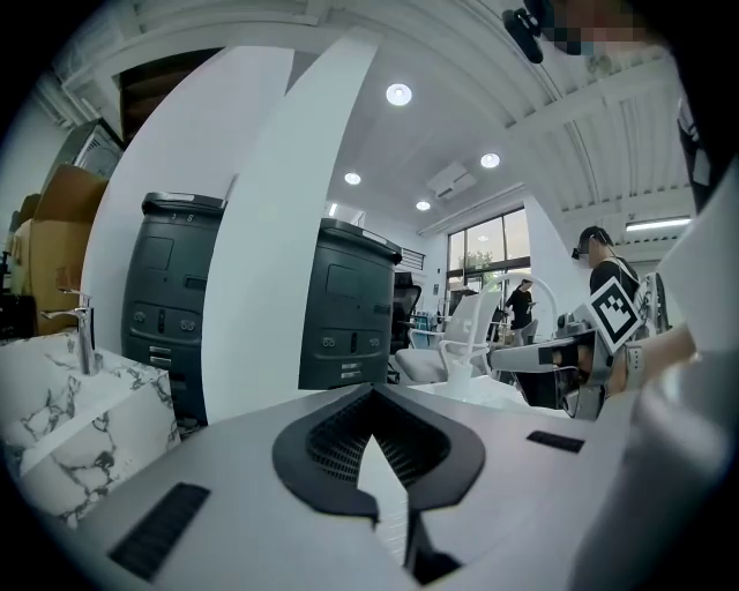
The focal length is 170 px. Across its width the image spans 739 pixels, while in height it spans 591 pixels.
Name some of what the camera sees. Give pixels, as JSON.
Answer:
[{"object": "person", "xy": [522, 305]}]

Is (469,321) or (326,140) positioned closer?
(326,140)

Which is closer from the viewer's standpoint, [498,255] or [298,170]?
[298,170]

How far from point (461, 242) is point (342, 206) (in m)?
4.668

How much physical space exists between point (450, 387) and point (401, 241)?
650.8 cm

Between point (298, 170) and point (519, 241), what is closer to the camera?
point (298, 170)

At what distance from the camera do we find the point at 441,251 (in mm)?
6765

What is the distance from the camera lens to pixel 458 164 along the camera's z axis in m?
3.967

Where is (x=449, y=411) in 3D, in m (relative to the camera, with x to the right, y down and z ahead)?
(0.035, 0.050, 0.066)

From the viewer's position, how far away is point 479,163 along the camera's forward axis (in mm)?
3759

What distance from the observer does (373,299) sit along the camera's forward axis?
77.1 cm

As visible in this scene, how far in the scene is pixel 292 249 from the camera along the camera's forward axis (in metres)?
0.378

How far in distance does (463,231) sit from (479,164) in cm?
275.8

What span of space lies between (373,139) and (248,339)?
5388 millimetres

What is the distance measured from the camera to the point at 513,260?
14.793ft

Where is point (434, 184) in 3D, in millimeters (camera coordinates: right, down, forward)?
(2066, -3726, 4899)

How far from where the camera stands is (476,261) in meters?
5.629

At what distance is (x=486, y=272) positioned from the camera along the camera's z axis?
523.4 cm
